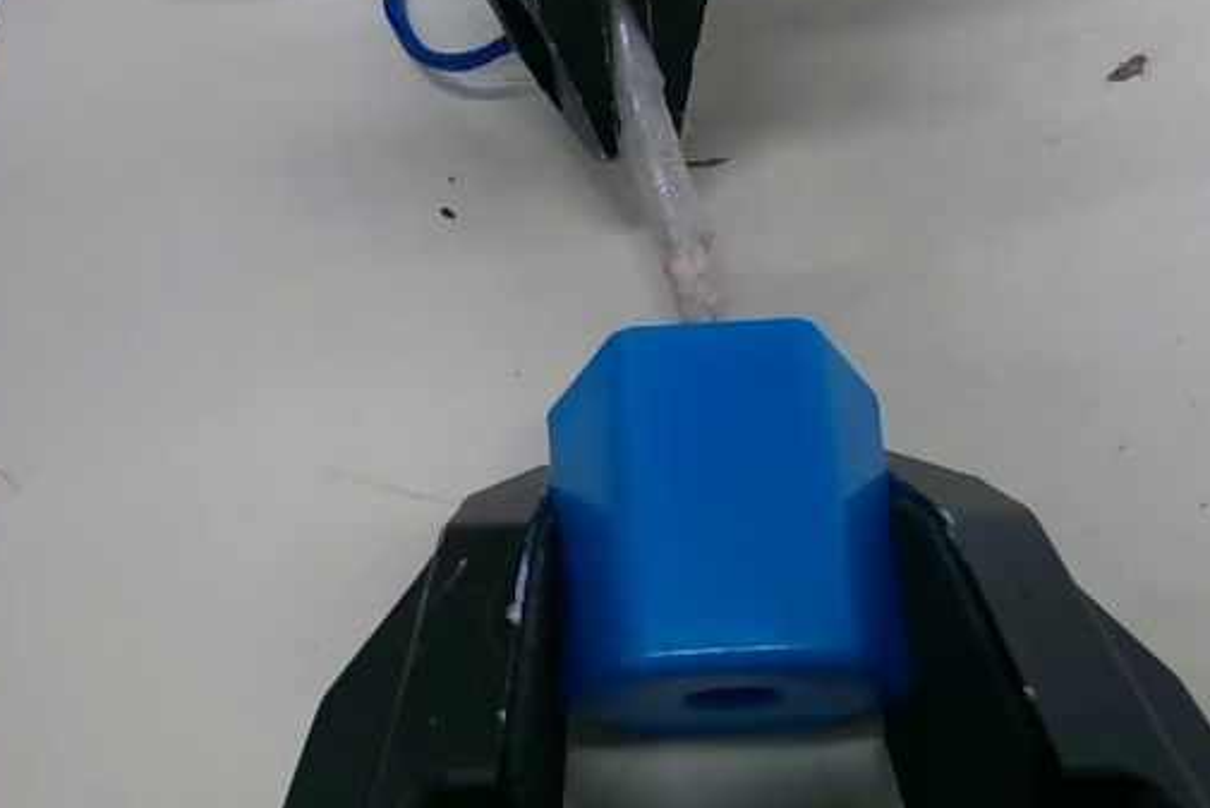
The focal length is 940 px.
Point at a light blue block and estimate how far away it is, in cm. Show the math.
Position in the image: (720, 461)
Endpoints: (560, 539), (885, 515)
Size in the image = sqrt((885 - 560)^2 + (539 - 515)^2) = 326 px
Actual size: about 2.8 cm
Distance = focal length * actual size / size in the image = 940 * 2.8 / 326 = 8.1 cm
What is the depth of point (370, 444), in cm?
10.6
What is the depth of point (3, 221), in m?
0.126
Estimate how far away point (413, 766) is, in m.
0.058
